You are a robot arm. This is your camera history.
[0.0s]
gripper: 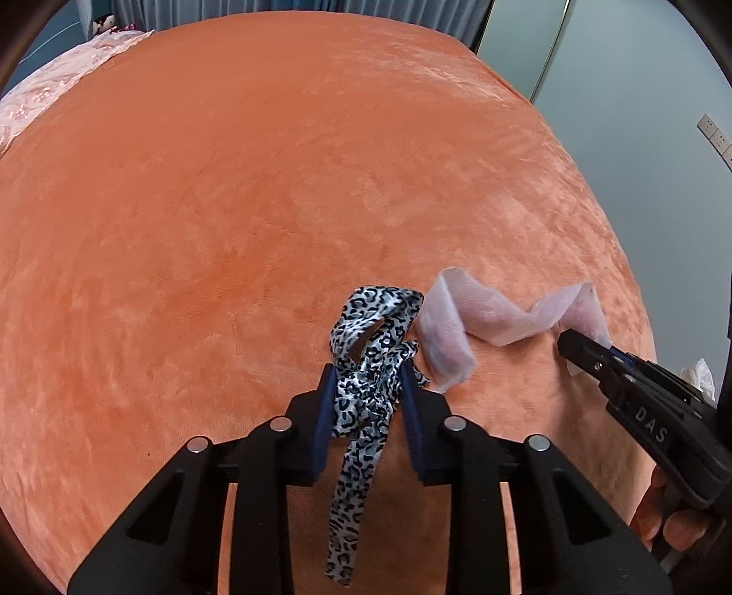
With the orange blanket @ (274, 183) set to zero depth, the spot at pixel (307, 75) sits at 4.0 inches.
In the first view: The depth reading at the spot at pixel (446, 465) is 2.6 inches.
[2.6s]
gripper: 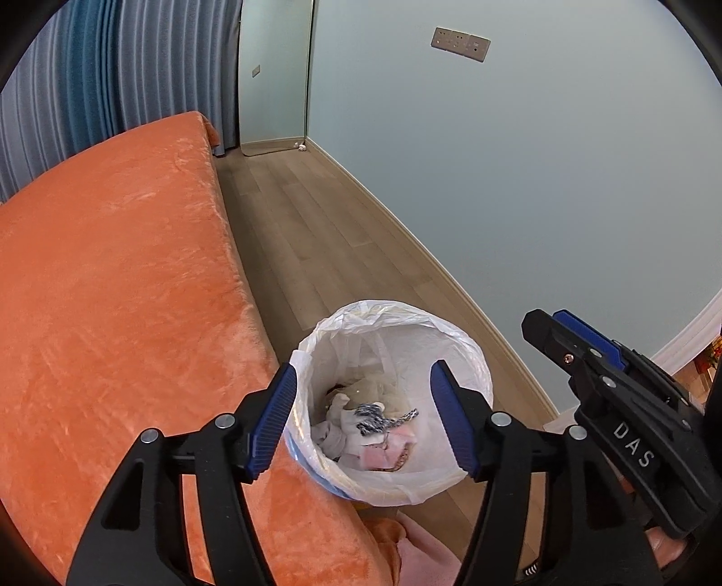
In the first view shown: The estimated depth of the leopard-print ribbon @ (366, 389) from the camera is 4.4 inches.
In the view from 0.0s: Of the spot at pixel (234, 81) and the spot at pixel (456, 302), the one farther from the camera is the spot at pixel (234, 81).
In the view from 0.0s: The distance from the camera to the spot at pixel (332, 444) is 4.6 inches.
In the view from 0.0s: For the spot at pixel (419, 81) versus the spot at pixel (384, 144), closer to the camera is the spot at pixel (384, 144).
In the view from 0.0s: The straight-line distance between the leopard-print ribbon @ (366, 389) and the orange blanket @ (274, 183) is 5.9 inches.
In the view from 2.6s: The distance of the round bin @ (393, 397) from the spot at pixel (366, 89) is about 53.5 inches.
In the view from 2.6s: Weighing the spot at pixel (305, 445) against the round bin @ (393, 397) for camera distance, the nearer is the spot at pixel (305, 445).
